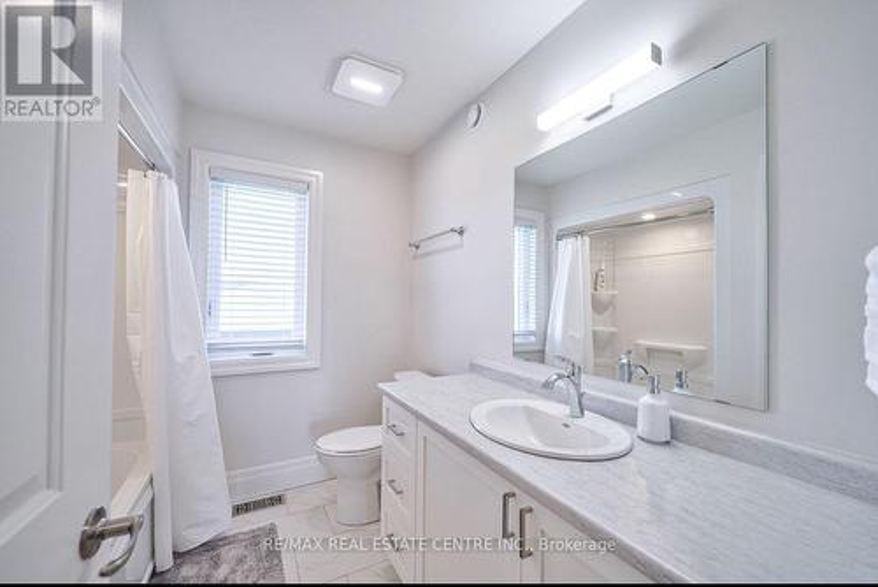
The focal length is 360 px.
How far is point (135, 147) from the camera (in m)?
1.485
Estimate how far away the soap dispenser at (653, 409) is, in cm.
104.2
